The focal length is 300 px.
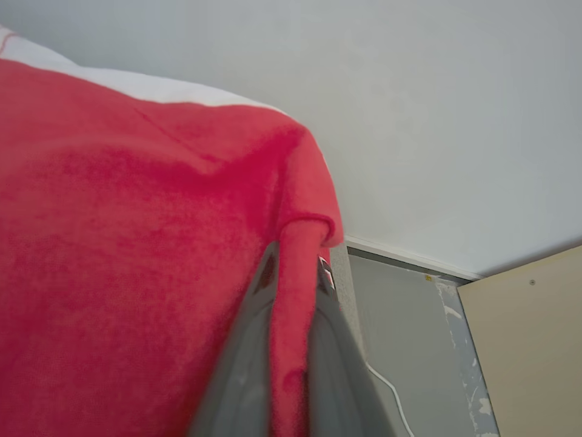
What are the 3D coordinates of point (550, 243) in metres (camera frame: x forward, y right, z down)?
(0.612, 0.564, 0.052)

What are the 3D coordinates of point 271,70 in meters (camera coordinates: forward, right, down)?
(0.350, -0.021, -0.167)

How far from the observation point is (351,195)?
1.696 ft

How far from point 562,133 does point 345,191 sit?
1.025ft

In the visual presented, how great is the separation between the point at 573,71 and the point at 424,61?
0.177 m

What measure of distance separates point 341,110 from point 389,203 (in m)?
0.208

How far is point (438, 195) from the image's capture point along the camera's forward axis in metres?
0.503

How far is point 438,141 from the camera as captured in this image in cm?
41.9

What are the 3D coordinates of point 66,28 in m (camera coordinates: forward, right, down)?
(0.314, -0.229, -0.194)

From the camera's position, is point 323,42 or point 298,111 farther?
point 298,111

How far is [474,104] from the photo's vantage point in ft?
1.219

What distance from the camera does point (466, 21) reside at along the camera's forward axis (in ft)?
0.989

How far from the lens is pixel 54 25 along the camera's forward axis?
31.2 cm

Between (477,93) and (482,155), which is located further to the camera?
(482,155)

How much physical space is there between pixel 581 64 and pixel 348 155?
0.284 metres

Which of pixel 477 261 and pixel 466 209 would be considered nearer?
pixel 466 209

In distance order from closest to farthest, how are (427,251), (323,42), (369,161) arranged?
(323,42), (369,161), (427,251)

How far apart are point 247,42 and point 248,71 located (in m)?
0.031

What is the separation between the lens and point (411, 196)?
50.8cm

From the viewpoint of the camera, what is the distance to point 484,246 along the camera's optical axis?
629 mm

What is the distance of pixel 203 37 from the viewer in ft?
1.064

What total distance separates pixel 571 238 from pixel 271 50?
0.714 meters

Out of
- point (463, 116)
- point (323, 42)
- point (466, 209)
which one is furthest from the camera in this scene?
point (466, 209)
